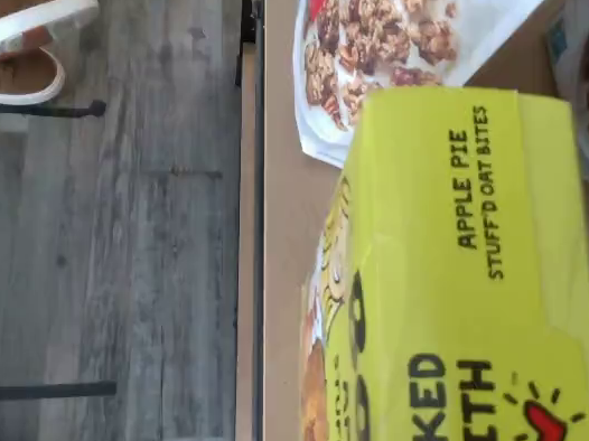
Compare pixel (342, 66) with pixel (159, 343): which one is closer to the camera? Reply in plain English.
It looks like pixel (342, 66) is nearer.
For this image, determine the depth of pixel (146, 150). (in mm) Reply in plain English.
Looks like 1131 millimetres.
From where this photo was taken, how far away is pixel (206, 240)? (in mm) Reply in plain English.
That's 1076 millimetres.
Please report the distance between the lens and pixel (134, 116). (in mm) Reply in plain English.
About 1155 millimetres.
